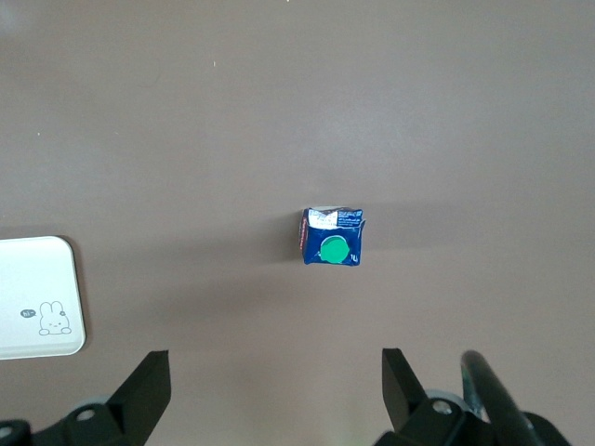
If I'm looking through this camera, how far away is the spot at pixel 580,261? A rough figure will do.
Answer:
~622 mm
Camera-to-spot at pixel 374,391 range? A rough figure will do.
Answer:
~660 mm
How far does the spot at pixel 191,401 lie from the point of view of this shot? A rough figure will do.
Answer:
~668 mm
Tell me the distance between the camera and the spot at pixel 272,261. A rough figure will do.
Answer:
~631 mm
